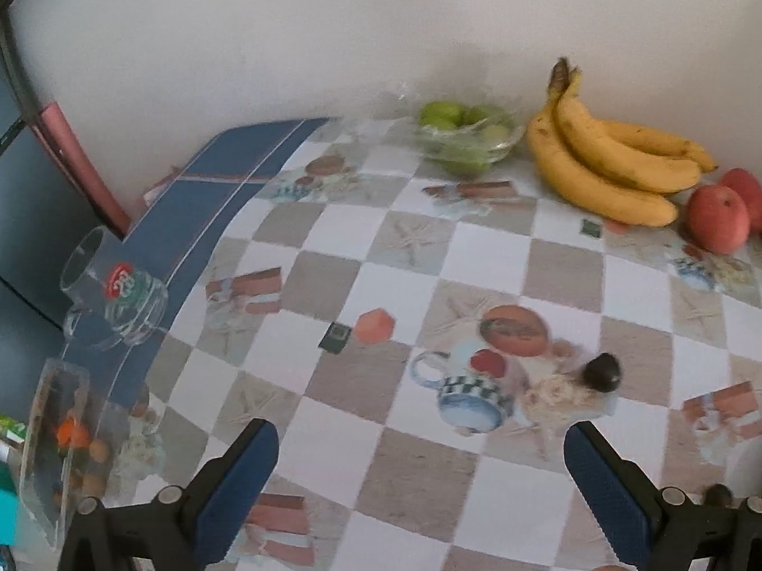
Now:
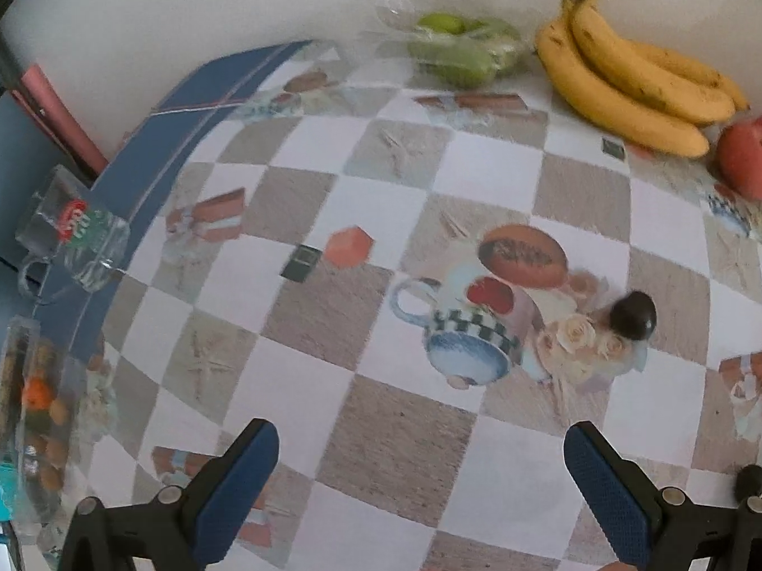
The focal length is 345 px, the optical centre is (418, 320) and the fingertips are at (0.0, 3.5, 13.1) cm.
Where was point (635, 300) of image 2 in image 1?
[603, 361]
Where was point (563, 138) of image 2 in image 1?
[548, 223]
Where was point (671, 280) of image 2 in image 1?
[636, 340]
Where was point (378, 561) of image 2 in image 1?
out of view
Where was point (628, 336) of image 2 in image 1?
[600, 389]
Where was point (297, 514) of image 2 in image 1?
[337, 537]
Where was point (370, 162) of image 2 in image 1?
[389, 251]
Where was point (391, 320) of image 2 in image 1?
[411, 385]
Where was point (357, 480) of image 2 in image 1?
[387, 508]
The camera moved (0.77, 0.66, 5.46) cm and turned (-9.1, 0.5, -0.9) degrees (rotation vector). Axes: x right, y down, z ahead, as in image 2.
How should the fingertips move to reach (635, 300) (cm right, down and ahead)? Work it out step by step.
Match in image 1: (603, 361)
Lens distortion: too large to triangulate
Estimated depth ≈ 15.8 cm
Right of the camera ≈ 11.6 cm
Down from the camera ≈ -1.0 cm
From the fingertips = (right, down, depth) - fingertips = (11.6, -1.0, 15.8) - (0.0, 3.5, 13.1) = (11.6, -4.5, 2.7) cm
Would the fingertips close on that exact spot? no
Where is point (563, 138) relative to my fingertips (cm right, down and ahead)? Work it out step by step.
Match in image 1: (548, 223)
Lens distortion: too large to triangulate
Estimated depth ≈ 22.0 cm
Right of the camera ≈ 11.0 cm
Down from the camera ≈ -13.8 cm
From the fingertips = (right, down, depth) - fingertips = (11.0, -13.8, 22.0) - (0.0, 3.5, 13.1) = (11.0, -17.3, 8.9) cm
Would the fingertips close on that exact spot? no
